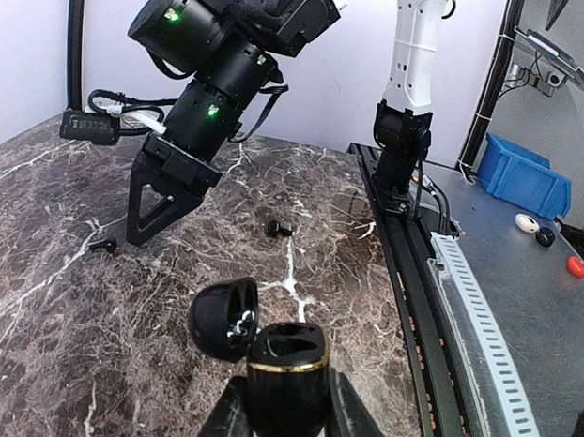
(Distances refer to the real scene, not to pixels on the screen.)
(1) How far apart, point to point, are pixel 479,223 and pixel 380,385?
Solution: Approximately 39.8 centimetres.
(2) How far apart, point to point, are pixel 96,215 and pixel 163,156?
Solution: Approximately 18.2 centimetres.
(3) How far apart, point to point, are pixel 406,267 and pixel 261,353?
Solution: Approximately 32.4 centimetres.
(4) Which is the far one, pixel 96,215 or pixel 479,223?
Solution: Pixel 479,223.
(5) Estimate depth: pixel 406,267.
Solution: Approximately 36.3 centimetres.
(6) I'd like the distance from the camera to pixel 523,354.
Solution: Approximately 26.5 centimetres.
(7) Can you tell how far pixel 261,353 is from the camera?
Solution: Approximately 7.3 centimetres.
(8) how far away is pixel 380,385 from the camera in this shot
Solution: Approximately 22.7 centimetres.
